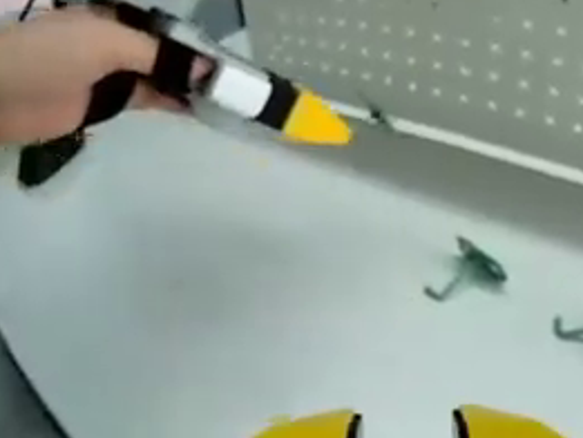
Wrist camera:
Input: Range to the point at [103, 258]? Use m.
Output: approx. 0.37 m
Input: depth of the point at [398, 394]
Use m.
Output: approx. 0.24 m
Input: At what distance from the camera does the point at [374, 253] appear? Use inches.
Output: approx. 13 in
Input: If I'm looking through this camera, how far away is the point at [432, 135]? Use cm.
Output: approx. 42 cm
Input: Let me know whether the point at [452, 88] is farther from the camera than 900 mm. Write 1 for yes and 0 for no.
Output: 0
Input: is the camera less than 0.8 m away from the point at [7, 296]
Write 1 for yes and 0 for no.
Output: 1
